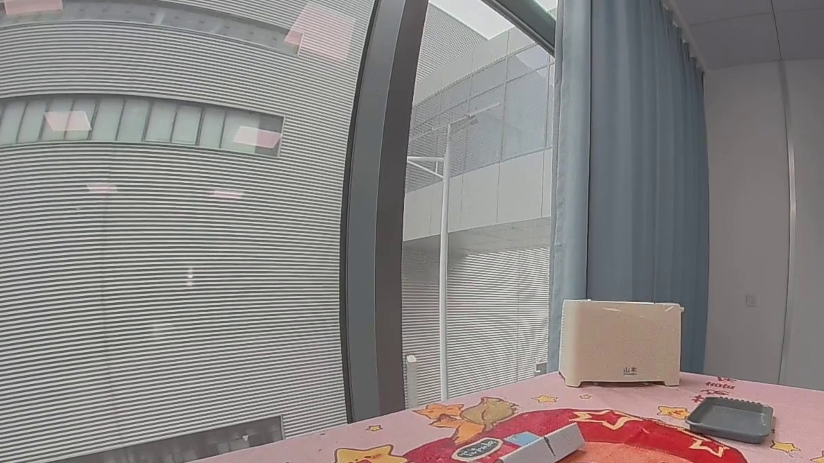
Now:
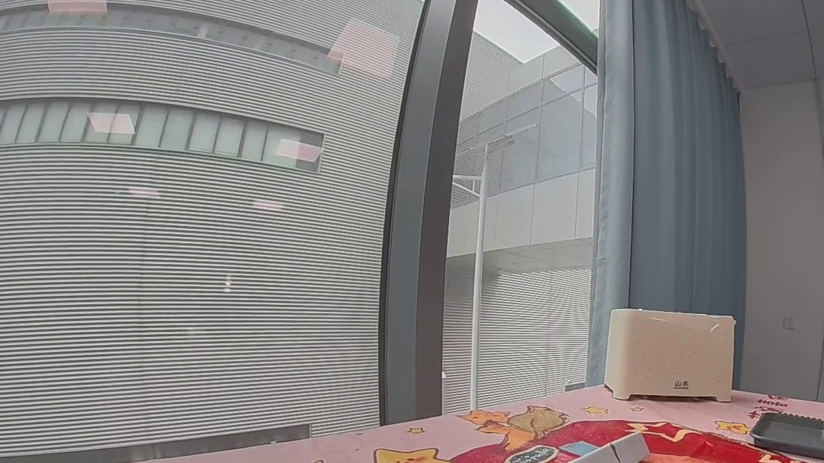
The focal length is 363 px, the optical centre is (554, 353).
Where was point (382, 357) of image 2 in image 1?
[344, 346]
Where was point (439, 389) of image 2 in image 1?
[403, 375]
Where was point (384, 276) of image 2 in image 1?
[344, 264]
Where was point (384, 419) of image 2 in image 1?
[349, 408]
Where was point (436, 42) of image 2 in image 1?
[389, 29]
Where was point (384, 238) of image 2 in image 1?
[342, 224]
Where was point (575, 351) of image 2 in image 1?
[536, 335]
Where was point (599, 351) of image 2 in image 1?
[557, 336]
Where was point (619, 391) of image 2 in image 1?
[571, 379]
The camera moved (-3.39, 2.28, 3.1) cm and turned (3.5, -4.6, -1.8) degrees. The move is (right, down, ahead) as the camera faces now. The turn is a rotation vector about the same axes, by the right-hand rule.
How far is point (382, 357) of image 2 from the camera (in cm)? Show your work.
In image 1: (344, 346)
Lens distortion: too large to triangulate
Depth ≈ 81.9 cm
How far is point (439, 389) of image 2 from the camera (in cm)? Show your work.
In image 1: (403, 375)
Lens distortion: small
With the camera's turn undone = (403, 375) rotated by (-3.5, 4.6, 1.8) degrees = (435, 392)
Disparity in x = 435 - 439 = -4 px, too small to triangulate
Depth ≈ 77.3 cm
